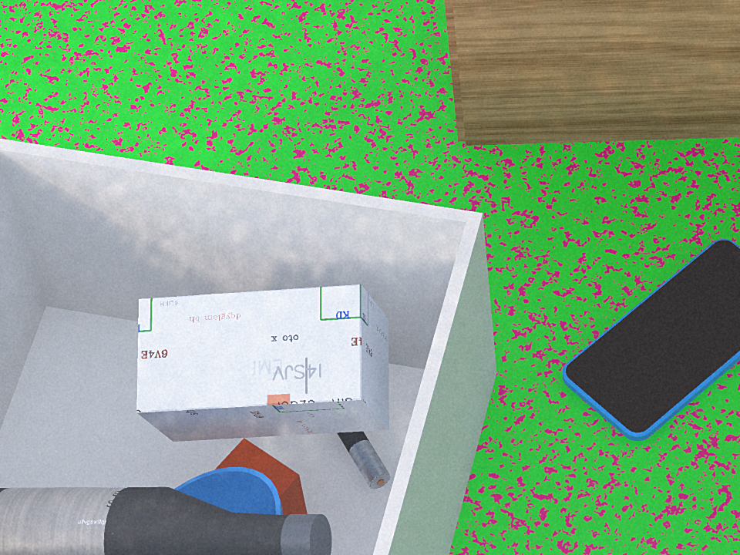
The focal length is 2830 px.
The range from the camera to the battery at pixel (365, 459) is 1.70m.
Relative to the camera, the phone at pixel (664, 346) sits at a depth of 1.74m.
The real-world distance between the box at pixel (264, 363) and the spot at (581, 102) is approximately 0.33m.
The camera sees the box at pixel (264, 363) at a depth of 1.60m.
